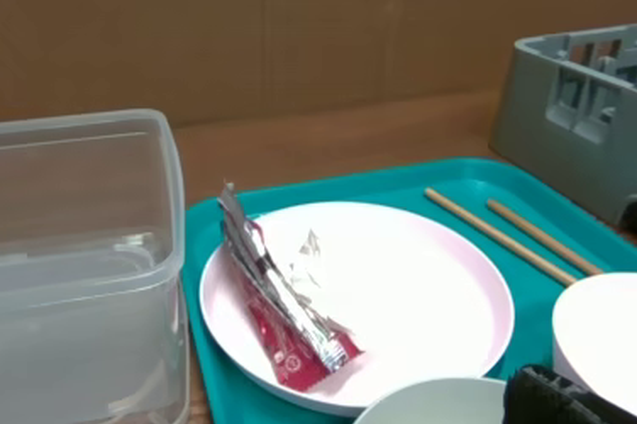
The horizontal offset in the image from the tool tip to the white plate located at <419, 297> is 11.0 cm to the right.
The gripper's remaining advance to be level with the white plate located at <419, 297> is 21.3 cm.
